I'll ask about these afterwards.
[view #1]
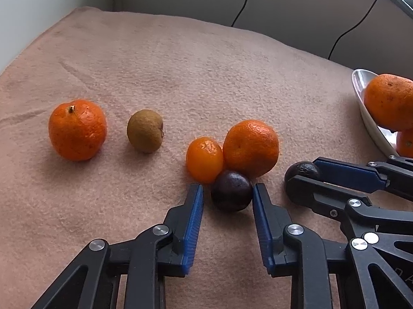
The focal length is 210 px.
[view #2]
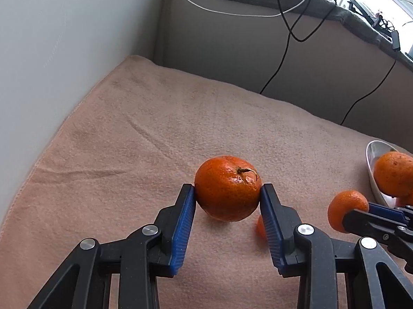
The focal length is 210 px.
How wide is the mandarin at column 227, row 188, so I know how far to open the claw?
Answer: Roughly 3.6 centimetres.
